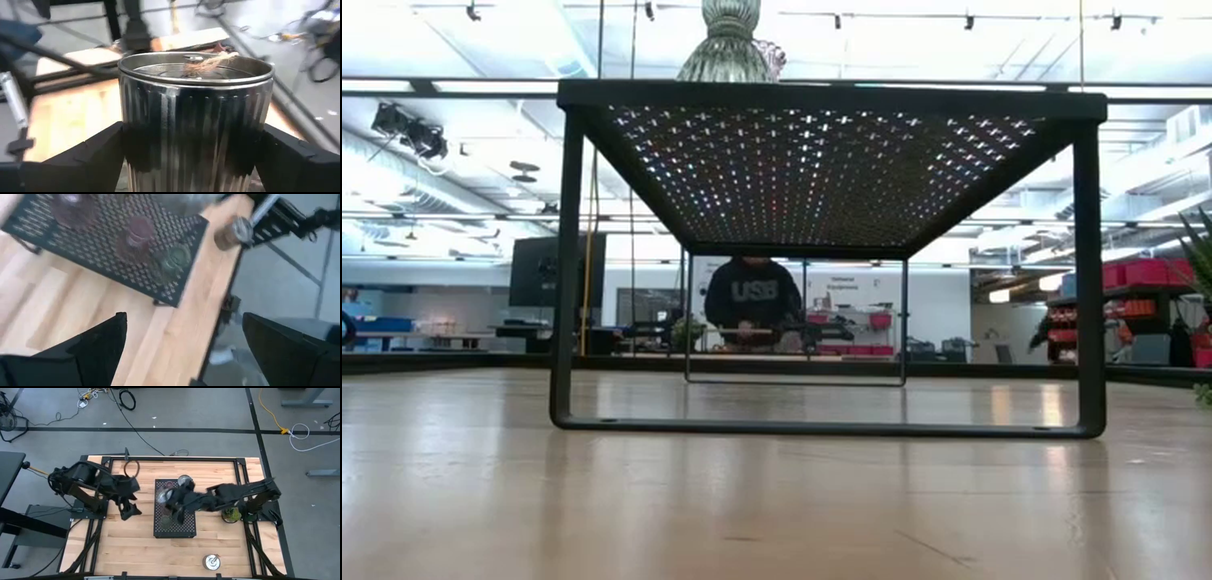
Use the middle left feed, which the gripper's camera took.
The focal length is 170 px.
How much should the hand move in the plane normal to the approach direction to point right at the green holder near column 175, row 257? Use millimeters. Left 4mm, up 15mm
teleop check: sideways distance from claw to the tray near column 95, row 247? Use millimeters. Left 146mm
How close are the fingertips to the pink holder near column 139, row 233, distance-wise? Use millimeters. 184mm
Along the approach vector, what's the offset from the TCP to the tray near column 95, row 247? Use millimeters. 218mm
What's the along-axis gap between the gripper tips and the green holder near column 175, row 257? Use millimeters. 168mm
Which way in the onboard image, up or down, gets the tool pointing at the tray near column 95, row 247? Up
